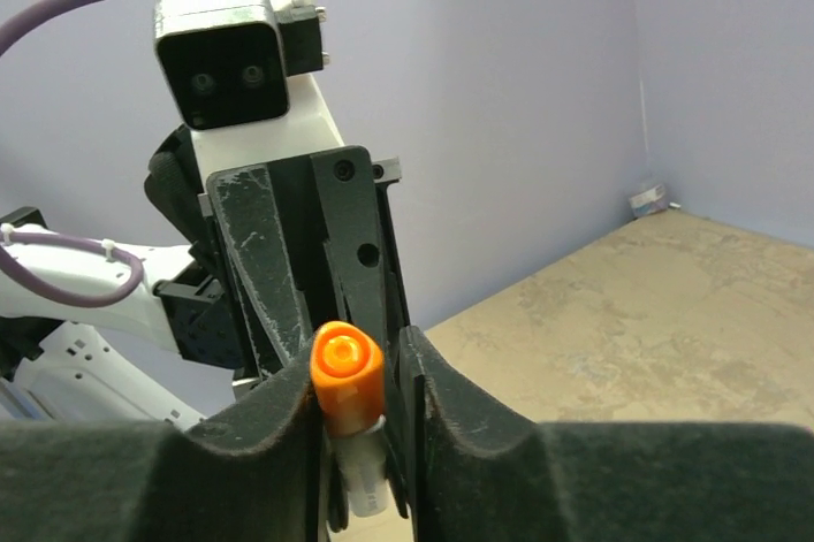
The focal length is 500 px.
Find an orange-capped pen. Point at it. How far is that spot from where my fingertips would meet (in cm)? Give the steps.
Where the fingertips would meet: pixel (368, 336), depth ≈ 15.0 cm
Orange-capped pen: pixel (348, 357), depth ≈ 8.6 cm
Forward = object depth - fingertip depth = 8.6 - 15.0 = -6.4 cm
Right of the fingertips ≈ -0.3 cm
Down from the fingertips ≈ -0.3 cm
Total distance = √(forward² + right² + down²) = √((-6.4)² + (-0.3)² + (-0.3)²) = 6.4 cm
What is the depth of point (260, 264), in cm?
16.7
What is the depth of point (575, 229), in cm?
87.4
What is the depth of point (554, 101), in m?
0.770
